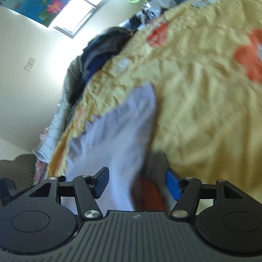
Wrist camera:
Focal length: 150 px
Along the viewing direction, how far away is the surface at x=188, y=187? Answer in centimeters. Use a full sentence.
Relative to the camera, the surface at x=188, y=187 sits at a depth of 7.8 centimeters.
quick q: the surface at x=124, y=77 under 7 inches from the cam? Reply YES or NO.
NO
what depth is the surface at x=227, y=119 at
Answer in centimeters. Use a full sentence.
The z-distance from the camera to the surface at x=227, y=119 is 12.0 centimeters.
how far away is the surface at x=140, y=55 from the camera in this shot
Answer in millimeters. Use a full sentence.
The estimated depth of the surface at x=140, y=55 from the camera is 349 millimeters.
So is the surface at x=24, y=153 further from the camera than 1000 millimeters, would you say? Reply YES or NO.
YES
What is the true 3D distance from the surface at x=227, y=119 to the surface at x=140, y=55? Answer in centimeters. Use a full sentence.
The surface at x=140, y=55 lies at a distance from the surface at x=227, y=119 of about 30.0 centimeters.
